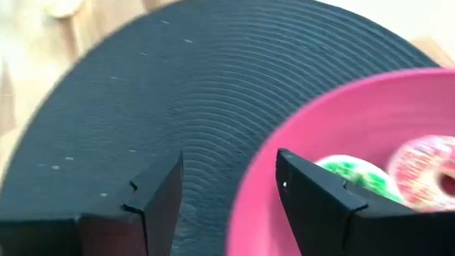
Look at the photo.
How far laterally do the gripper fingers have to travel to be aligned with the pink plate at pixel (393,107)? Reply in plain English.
The lateral shift required before the jaws line up with the pink plate is 8.6 centimetres right.
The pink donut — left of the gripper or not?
no
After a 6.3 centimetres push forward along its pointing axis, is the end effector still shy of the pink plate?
no
